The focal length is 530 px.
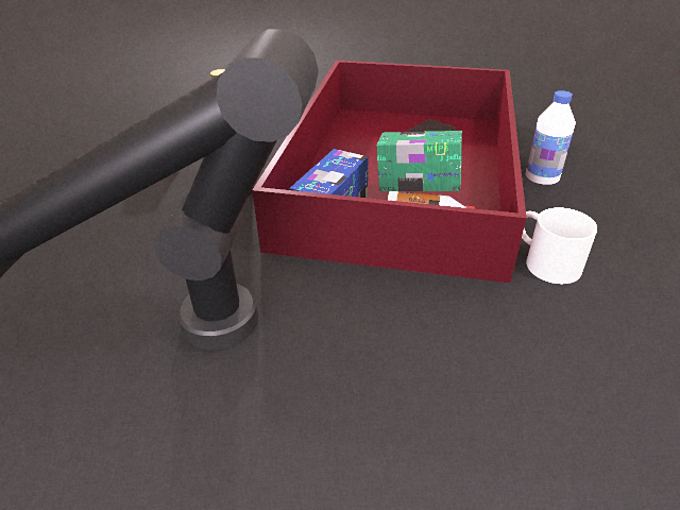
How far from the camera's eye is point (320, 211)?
800 millimetres

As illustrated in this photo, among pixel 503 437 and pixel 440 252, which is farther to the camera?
pixel 440 252

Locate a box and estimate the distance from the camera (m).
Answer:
[420,160], 0.869 m

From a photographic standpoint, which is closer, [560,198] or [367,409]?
[367,409]

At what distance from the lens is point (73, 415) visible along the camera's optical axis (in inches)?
24.90

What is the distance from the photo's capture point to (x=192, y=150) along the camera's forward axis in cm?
53.2

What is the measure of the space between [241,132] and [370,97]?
2.756 feet

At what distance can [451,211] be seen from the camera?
753mm

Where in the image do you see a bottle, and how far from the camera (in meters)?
(551, 140), 0.978 meters

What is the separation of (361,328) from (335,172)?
0.292 m

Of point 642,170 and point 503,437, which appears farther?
point 642,170

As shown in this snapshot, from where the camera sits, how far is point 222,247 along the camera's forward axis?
618mm

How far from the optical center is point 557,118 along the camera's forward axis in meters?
0.960

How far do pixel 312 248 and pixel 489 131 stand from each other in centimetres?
59.9

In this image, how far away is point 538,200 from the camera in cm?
98.9

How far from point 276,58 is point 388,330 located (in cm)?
40.2

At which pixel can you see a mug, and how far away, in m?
(557,251), 0.773 m

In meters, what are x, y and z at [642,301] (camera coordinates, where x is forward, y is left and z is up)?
(0.773, -0.441, -0.067)

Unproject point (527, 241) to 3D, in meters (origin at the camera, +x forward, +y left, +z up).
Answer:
(0.855, -0.303, 0.021)

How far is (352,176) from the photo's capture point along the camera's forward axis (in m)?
0.899
